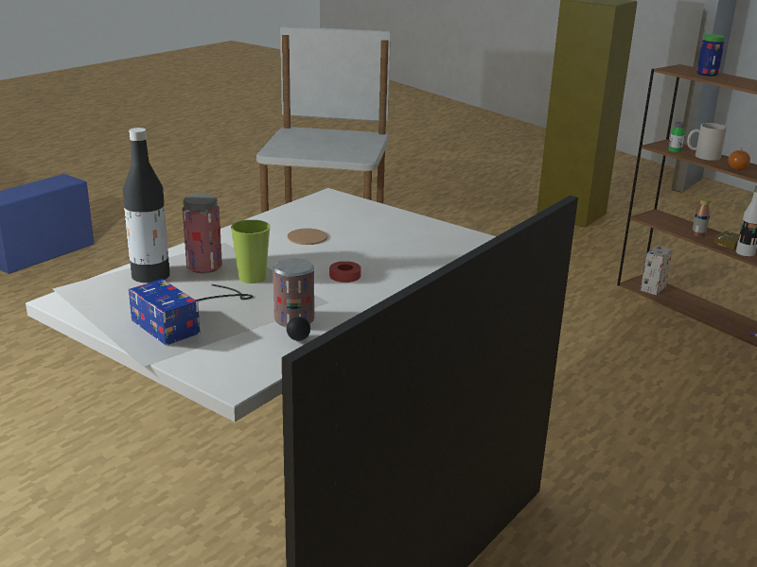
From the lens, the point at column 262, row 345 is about 1.54 m away.
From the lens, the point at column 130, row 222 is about 1.70 m away.
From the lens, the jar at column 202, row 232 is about 1.75 m away.
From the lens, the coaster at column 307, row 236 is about 1.98 m away.
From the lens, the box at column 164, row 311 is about 1.50 m away.
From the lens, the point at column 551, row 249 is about 1.84 m away.
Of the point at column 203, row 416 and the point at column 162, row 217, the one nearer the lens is the point at column 162, row 217.
